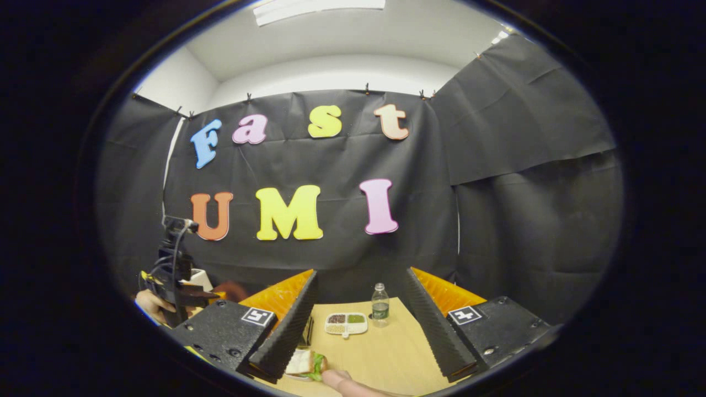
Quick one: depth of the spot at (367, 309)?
Close to 67.6 cm.
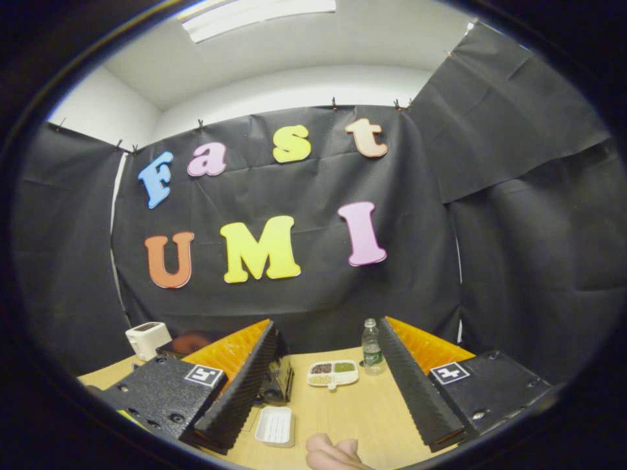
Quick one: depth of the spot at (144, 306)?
Close to 75.8 cm.
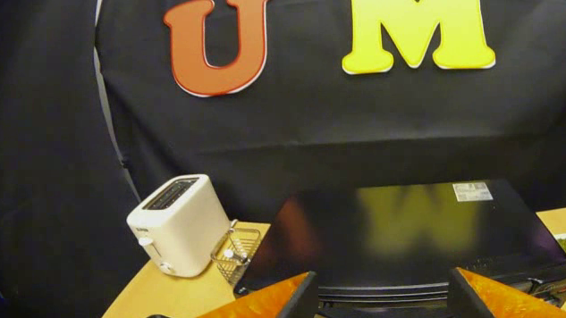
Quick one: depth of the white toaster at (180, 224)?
Close to 48.4 cm.
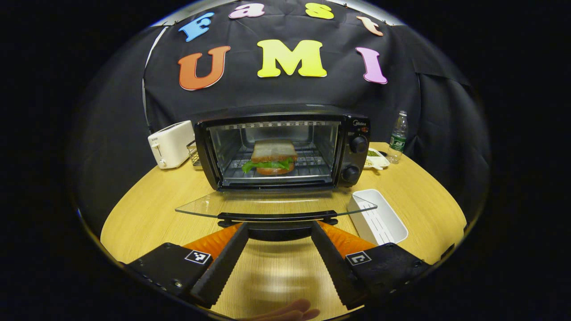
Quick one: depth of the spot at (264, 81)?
Close to 55.3 cm.
